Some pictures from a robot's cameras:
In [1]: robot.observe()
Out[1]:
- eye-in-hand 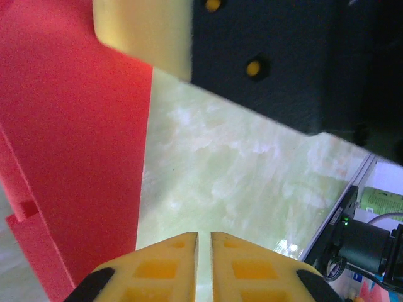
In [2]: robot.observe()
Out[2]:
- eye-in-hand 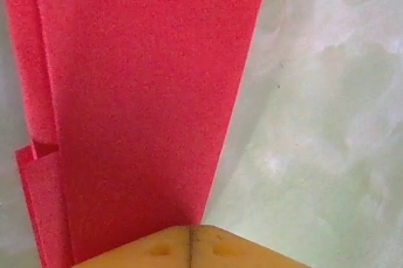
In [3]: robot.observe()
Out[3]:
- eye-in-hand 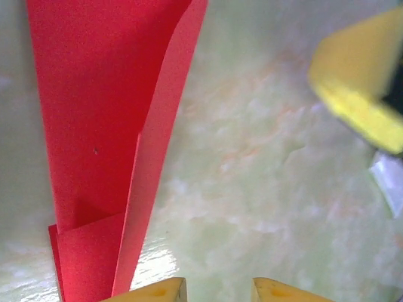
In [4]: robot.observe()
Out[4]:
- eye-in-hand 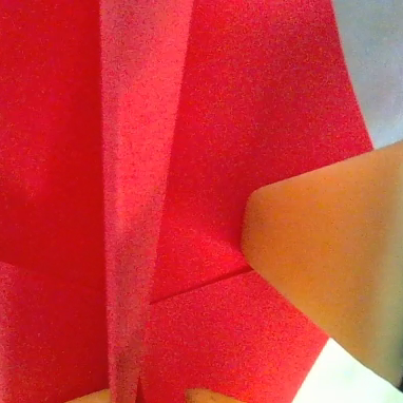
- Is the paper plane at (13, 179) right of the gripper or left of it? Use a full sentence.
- The paper plane at (13, 179) is positioned to the gripper's left.
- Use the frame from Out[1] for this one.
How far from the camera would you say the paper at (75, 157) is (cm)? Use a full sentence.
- The paper at (75, 157) has a depth from the camera of 7.7 centimeters.
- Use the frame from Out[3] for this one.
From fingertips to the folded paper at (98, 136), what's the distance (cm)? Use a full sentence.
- The straight-line distance between the gripper tips and the folded paper at (98, 136) is 7.6 centimeters.
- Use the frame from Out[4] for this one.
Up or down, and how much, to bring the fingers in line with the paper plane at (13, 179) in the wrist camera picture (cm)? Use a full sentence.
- Aligning the fingers with the paper plane at (13, 179), as seen in the wrist camera, takes a vertical move of 4.6 centimeters up.
